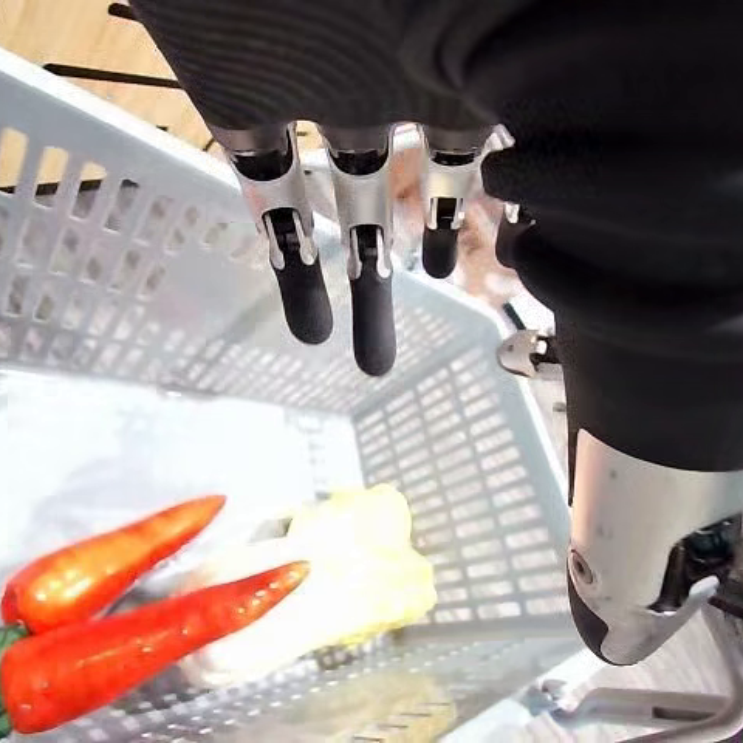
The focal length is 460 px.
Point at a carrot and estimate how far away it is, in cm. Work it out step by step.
Location: (79, 596)
Edge pixels: (104, 534), (125, 589)
Size in the image = √((125 − 104)² + (589 − 534)²) = 59 px
Actual size ≈ 3.2 cm
Distance from the camera = focal length × actual size ÷ size in the image = 460 × 3.2 ÷ 59 = 24.9 cm
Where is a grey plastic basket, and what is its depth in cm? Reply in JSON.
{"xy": [110, 370], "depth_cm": 31.8}
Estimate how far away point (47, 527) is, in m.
0.27
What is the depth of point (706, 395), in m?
0.07
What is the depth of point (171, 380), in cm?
34.5
